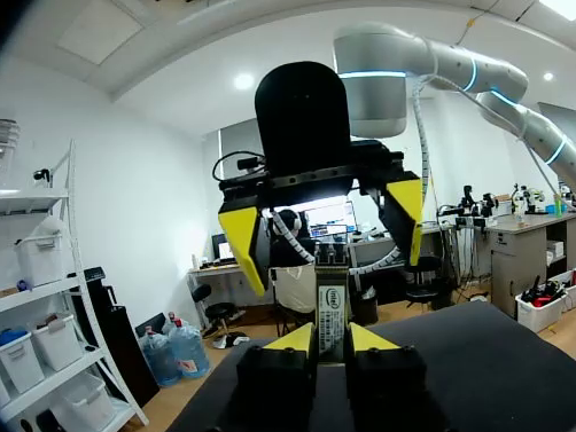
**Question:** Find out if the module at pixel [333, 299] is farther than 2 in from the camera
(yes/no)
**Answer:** yes

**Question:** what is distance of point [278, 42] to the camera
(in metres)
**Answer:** 1.610 m from the camera.

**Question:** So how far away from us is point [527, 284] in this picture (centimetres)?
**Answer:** Approximately 105.6 cm.

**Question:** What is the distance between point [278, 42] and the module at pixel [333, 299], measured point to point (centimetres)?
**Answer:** Roughly 210.4 cm.

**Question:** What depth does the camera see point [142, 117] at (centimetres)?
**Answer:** I'd say 216.1 cm.

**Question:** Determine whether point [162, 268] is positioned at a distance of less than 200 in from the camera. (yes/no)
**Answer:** yes

